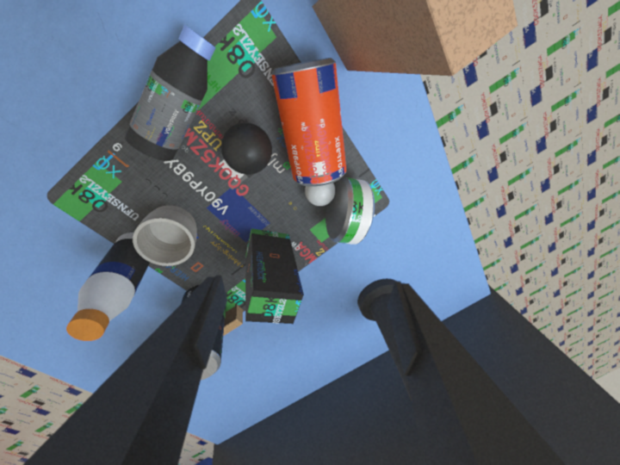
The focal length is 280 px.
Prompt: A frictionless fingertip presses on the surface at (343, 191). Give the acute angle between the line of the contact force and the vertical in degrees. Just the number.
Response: 90

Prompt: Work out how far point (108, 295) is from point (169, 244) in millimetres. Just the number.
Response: 109

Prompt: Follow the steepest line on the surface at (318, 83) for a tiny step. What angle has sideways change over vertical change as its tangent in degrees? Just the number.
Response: 79

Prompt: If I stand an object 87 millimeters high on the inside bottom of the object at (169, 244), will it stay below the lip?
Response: no

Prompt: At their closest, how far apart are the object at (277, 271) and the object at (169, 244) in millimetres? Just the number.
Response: 69

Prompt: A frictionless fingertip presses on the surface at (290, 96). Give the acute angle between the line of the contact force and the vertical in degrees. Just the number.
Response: 40

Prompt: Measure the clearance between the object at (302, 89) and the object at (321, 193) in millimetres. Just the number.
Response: 5

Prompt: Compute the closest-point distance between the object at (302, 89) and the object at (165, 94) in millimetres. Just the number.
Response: 56

